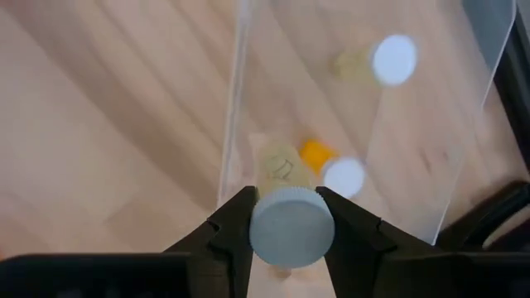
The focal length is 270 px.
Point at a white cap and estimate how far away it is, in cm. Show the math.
Pixel: (291, 222)
Endpoints: (291, 187), (291, 267)
Size in the image = 267 - 187 = 80 px
Actual size ~ 2.6 cm
Distance = focal length * actual size / size in the image = 270 * 2.6 / 80 = 8.8 cm
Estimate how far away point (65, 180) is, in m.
0.206
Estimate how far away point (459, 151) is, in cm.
23.9
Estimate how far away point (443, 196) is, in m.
0.249
